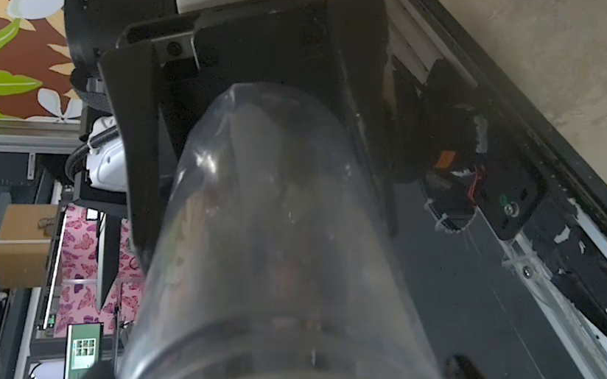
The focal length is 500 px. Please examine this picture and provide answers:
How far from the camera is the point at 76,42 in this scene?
24.5cm

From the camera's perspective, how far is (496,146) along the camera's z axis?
19.12 inches

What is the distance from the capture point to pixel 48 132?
0.723 metres

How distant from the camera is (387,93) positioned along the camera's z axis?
155mm

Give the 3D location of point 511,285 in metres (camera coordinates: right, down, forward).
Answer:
(0.188, 0.077, 0.486)

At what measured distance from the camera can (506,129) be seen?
478mm

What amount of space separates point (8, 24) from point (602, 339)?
712 mm

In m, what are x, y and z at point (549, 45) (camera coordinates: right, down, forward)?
(0.212, -0.119, 0.432)

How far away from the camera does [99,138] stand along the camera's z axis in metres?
0.412

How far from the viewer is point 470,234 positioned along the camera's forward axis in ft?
1.772

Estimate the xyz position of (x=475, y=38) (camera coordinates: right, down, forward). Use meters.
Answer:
(0.181, -0.152, 0.521)

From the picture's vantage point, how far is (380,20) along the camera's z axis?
0.539ft

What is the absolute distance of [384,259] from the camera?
96 mm
